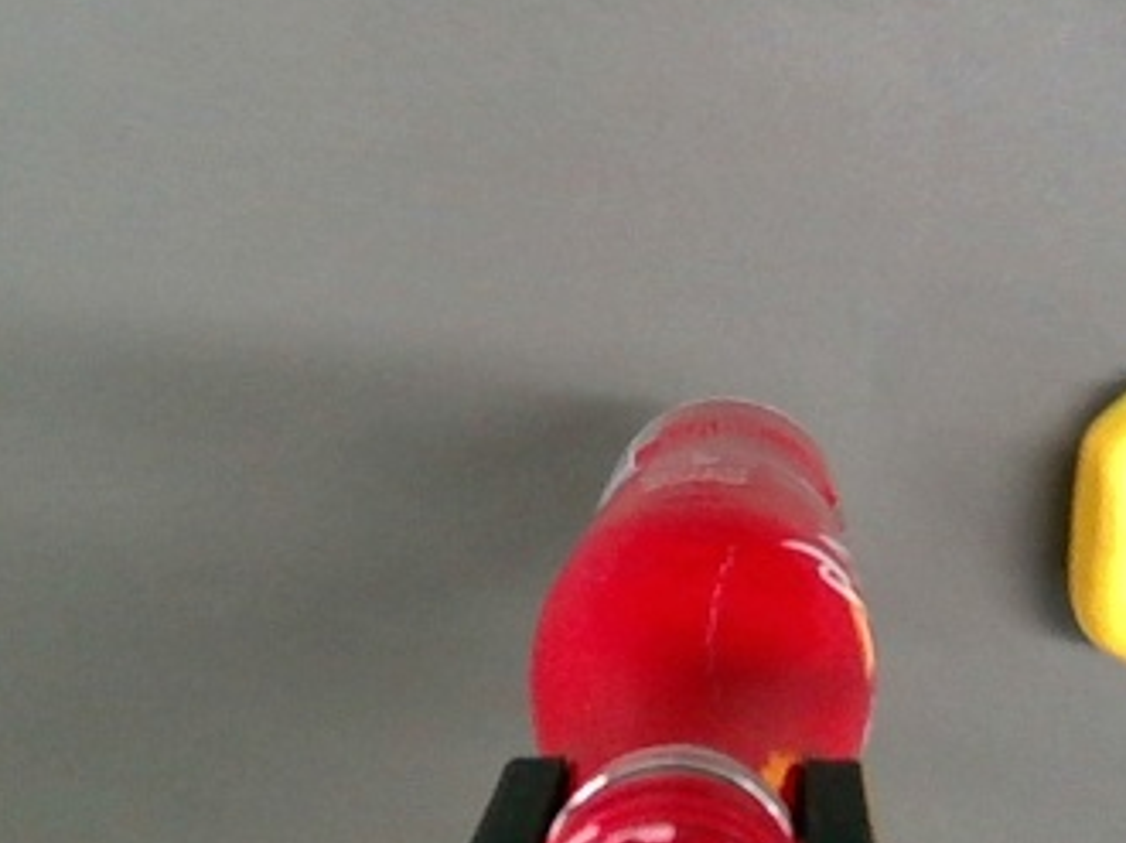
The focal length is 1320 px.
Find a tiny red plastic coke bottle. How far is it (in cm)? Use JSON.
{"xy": [701, 663], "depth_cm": 17.2}
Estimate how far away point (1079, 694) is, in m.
0.438
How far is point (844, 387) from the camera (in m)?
0.417
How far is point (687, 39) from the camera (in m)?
0.397
